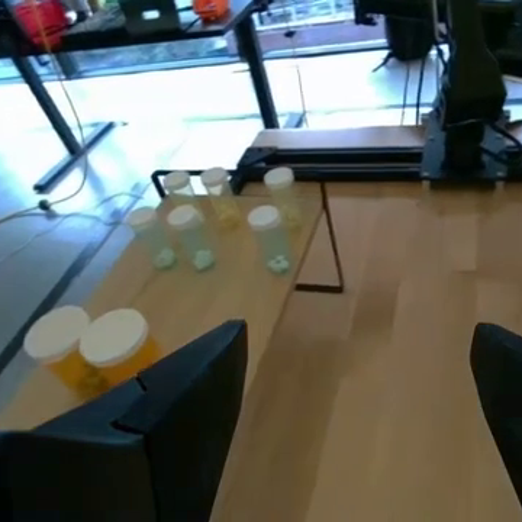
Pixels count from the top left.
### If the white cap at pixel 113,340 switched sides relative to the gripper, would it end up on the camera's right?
yes

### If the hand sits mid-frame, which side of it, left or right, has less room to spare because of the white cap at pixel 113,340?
left

